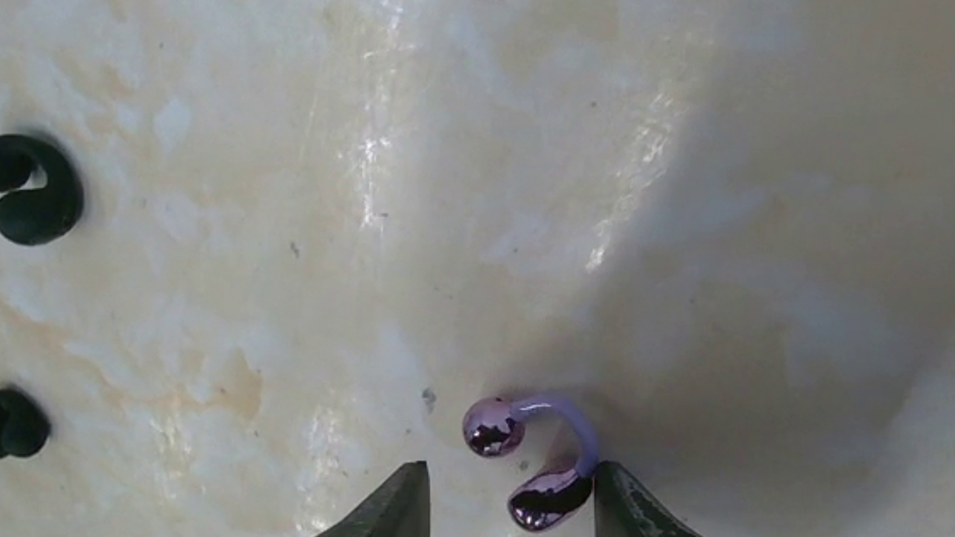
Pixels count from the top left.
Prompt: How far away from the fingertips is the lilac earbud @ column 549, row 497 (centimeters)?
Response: The Euclidean distance from the gripper fingertips to the lilac earbud @ column 549, row 497 is 1.0 cm.

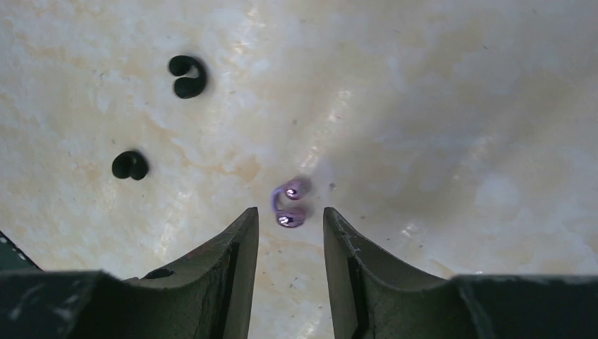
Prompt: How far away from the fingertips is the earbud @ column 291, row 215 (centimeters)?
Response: The Euclidean distance from the gripper fingertips to the earbud @ column 291, row 215 is 4.6 cm.

